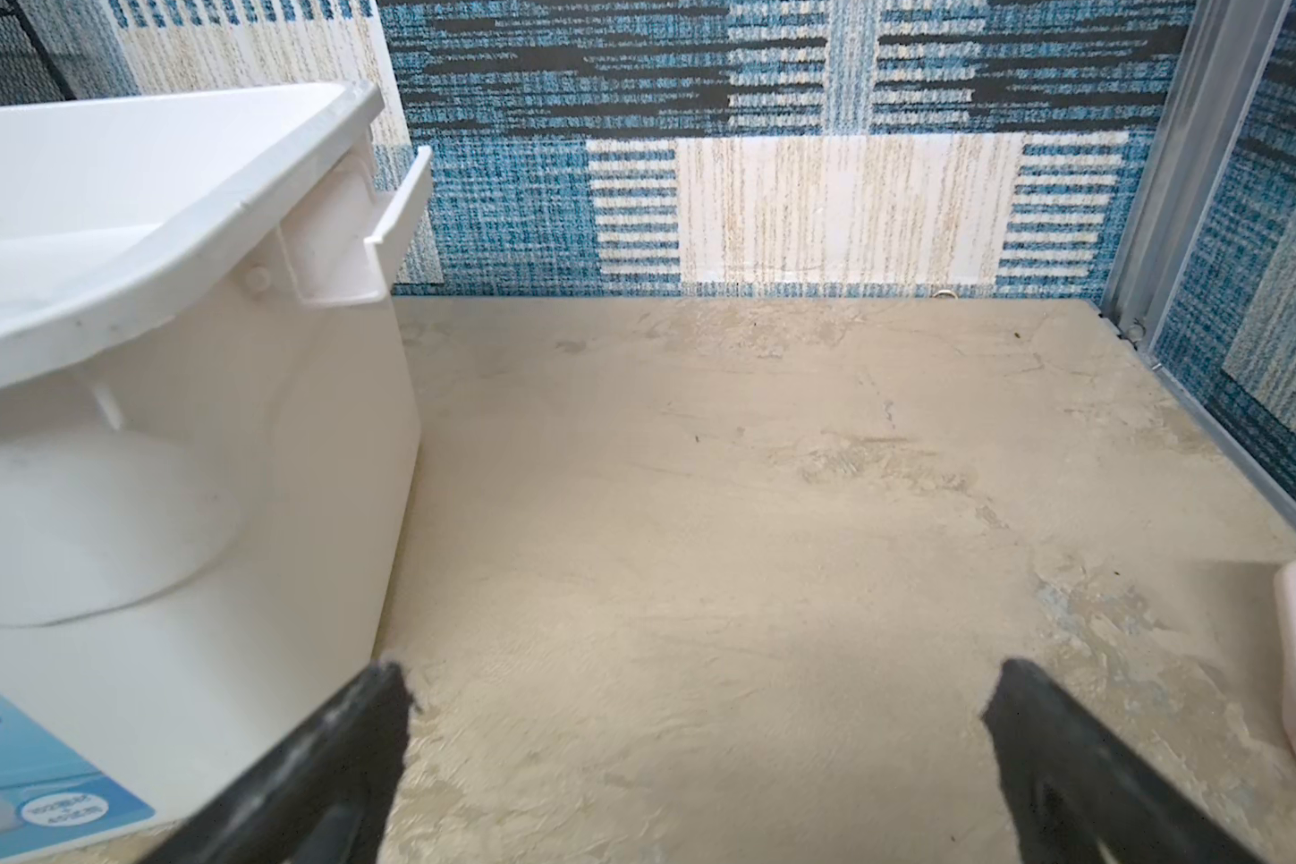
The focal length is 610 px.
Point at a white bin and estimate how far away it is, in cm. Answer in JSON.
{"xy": [134, 412], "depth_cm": 12.0}
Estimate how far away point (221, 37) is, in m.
0.452
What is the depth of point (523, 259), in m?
0.516
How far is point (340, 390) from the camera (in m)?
0.221
